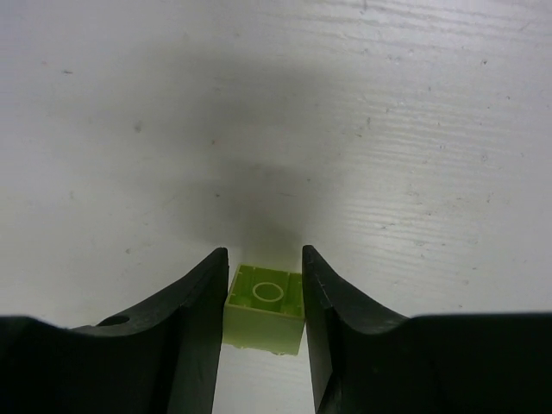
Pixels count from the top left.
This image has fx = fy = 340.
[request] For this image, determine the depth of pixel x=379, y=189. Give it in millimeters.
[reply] Somewhere near 147 millimeters.
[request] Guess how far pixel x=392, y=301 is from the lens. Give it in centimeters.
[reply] Maybe 16.9 centimeters.
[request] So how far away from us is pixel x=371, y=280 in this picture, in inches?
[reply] The depth is 6.5 inches.
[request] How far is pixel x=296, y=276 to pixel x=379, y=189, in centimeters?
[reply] Roughly 5.2 centimeters.
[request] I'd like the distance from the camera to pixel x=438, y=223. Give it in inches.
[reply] Somewhere near 5.9 inches.
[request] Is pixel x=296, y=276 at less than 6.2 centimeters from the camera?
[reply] No
